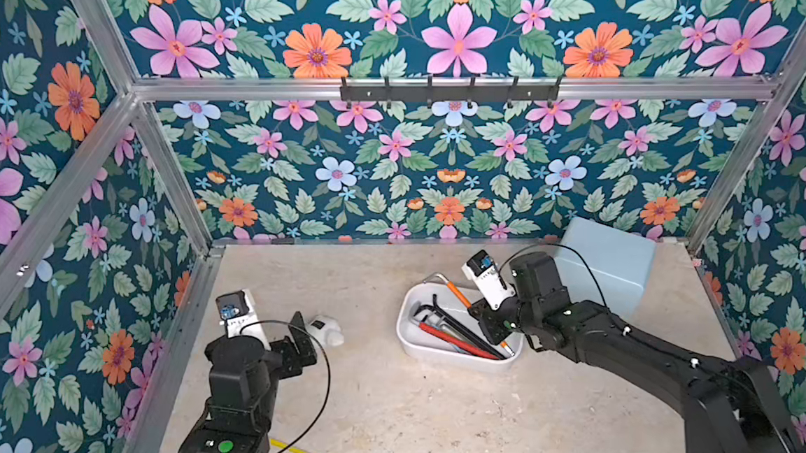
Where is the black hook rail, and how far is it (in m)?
(445, 89), 0.936 m
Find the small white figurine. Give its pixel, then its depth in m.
(325, 328), 1.028 m
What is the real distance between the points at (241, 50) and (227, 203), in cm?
37.1
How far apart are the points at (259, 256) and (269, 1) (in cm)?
55.4
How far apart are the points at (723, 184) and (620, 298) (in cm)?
41.4
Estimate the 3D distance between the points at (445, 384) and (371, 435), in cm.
16.9
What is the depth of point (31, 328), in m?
0.751
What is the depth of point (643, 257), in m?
0.992
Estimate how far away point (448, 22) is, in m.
0.871
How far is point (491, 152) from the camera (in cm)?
108.2
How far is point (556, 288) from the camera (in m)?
0.729
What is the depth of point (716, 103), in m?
0.988
